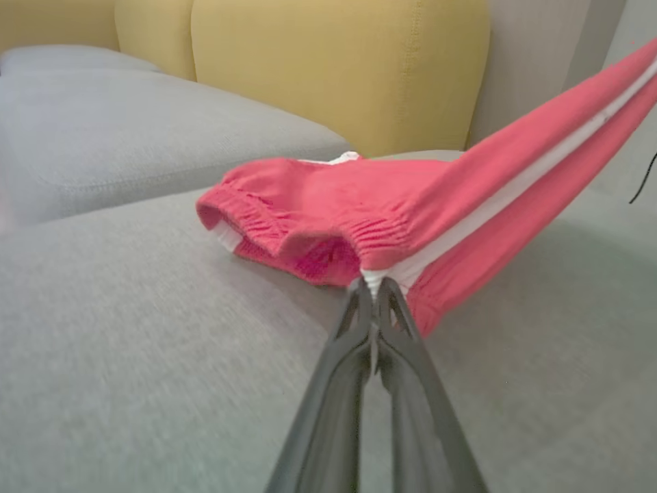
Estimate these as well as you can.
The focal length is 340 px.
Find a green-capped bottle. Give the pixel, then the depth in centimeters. I don't see the green-capped bottle anywhere in the frame.
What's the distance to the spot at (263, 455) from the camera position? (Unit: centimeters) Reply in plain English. Relative to the camera, the spot at (263, 455) sits at a depth of 12.6 cm.
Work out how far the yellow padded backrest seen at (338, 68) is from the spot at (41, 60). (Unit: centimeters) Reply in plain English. The distance of the yellow padded backrest seen at (338, 68) from the spot at (41, 60) is about 147.5 cm.
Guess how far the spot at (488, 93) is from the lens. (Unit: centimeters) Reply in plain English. The spot at (488, 93) is at a depth of 82.9 cm.
